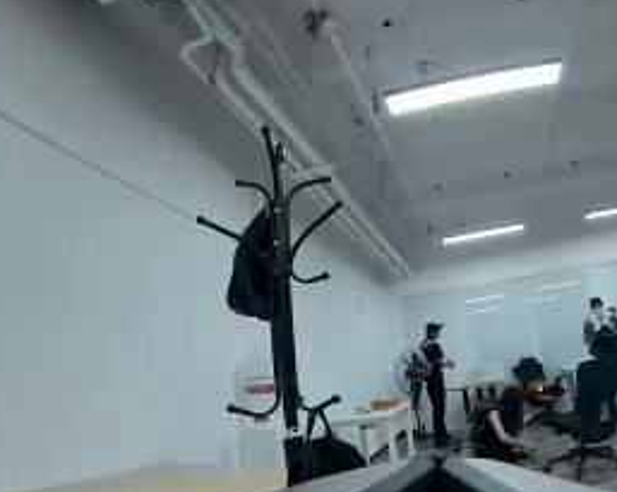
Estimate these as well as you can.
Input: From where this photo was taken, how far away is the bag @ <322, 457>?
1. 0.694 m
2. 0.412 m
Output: 1.
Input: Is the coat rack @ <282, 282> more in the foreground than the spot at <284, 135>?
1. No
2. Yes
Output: 2.
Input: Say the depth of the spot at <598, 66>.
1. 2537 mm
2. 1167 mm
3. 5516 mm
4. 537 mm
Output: 1.
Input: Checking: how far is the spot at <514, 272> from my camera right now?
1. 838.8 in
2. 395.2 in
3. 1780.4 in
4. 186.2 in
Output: 4.
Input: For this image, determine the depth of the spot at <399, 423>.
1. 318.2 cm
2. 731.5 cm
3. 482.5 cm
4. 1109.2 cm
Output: 1.
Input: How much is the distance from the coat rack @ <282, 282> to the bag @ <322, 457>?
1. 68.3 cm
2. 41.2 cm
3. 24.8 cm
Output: 2.
